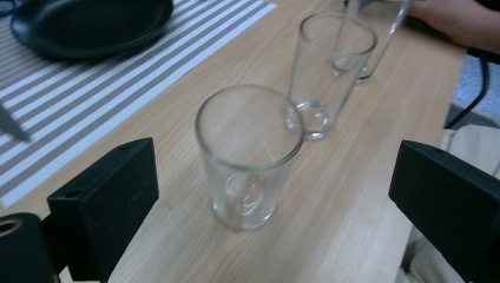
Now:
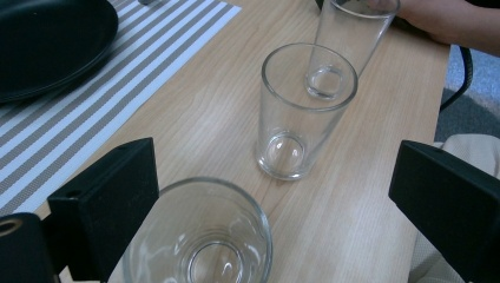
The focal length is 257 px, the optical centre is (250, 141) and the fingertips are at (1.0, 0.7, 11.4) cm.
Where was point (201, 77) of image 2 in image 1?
[239, 55]
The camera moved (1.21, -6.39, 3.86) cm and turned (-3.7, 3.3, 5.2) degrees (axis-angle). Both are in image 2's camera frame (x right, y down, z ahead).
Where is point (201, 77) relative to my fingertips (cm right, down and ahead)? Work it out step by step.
Match in image 1: (239, 55)
Lens distortion: small
Corrected for the turn = (239, 55) rotated by (3.7, -3.3, -5.2) degrees = (215, 38)
Disparity in y = 38 − 77 = -39 px
Pixels from centre = 38 − 141 = -103 px
Depth = (focal length × move down − pixels from centre × move ahead) ÷ disparity = (257 × (-6.39) − (-103) × 3.86) ÷ (-39) = (-1642.23 − (-397.58)) ÷ (-39) = -1244.65 ÷ (-39) = 31.9 cm
Right of the camera = (x − centre x) × depth ÷ focal length = (201 − 250) × 31.9 ÷ 257 = -6.1 cm
Down from the camera = (y − centre y) × depth ÷ focal length = (77 − 141) × 31.9 ÷ 257 = -7.9 cm
Offset = (right, down, depth) − fingertips = (-6.1, -7.9, 31.9) − (1.0, 0.7, 11.4) = (-7.1, -8.6, 20.5) cm
Between the fingers? no
